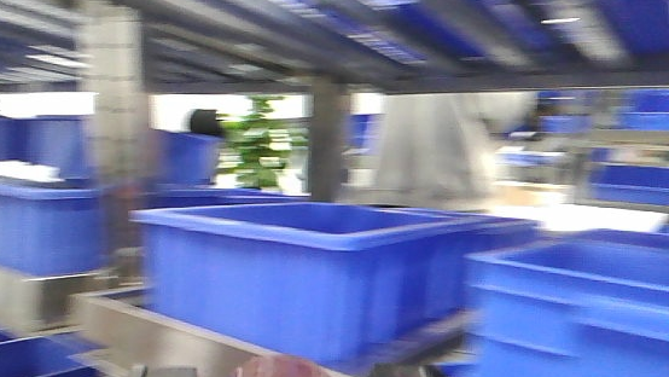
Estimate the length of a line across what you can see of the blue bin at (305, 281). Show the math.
Actual size ≈ 42.5 cm
Opposite edges: (145, 262), (434, 297)
Size in the image = √((434 − 145)² + (297 − 262)²) = 291 px
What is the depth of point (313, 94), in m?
1.433
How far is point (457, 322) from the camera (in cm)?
89.3
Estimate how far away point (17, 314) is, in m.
1.093
